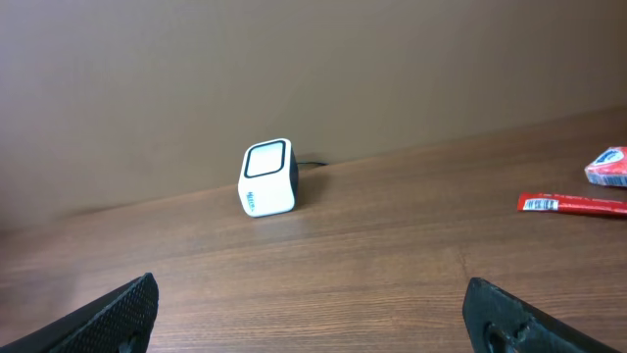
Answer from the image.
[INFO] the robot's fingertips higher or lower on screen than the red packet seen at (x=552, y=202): Lower.
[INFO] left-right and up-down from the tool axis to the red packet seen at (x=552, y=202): 10.9 inches right; 4.2 inches down.
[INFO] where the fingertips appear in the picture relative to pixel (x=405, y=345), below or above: Above.
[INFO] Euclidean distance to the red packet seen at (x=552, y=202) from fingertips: 15.2 inches.
